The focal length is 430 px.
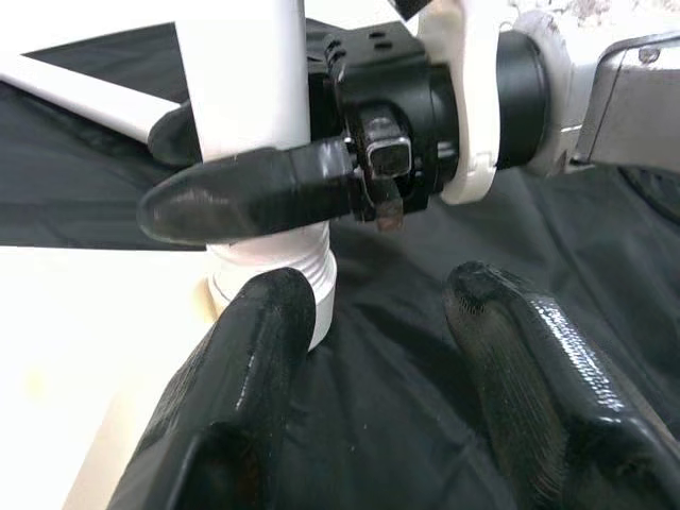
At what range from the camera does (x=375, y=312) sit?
0.216 m

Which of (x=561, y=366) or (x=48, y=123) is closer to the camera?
(x=561, y=366)

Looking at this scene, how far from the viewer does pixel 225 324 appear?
0.233 feet

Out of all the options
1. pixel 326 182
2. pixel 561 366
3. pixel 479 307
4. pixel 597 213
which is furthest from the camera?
pixel 597 213

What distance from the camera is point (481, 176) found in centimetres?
12.7

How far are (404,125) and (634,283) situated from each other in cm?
19.8

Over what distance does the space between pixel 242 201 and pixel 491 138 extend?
0.072 metres

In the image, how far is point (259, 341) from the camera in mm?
67

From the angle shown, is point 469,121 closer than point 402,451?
Yes

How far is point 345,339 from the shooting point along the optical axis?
0.204 meters

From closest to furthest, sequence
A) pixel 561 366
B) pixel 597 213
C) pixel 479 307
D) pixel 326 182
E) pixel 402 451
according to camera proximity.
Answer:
pixel 561 366, pixel 479 307, pixel 326 182, pixel 402 451, pixel 597 213

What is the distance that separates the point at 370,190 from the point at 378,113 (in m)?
0.021

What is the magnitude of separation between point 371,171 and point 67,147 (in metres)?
0.273

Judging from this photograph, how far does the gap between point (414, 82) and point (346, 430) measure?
5.14 inches

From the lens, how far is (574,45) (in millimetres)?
120

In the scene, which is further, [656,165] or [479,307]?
[656,165]

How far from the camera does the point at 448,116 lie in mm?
123

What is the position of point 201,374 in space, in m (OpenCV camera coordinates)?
(-0.021, 0.018, 0.062)

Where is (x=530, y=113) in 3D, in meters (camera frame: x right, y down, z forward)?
(0.057, -0.043, 0.131)

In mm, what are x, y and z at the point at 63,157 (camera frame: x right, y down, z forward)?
(-190, -65, 290)

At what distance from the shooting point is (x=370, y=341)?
204 millimetres

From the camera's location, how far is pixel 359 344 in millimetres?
202

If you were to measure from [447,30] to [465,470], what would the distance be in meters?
0.152
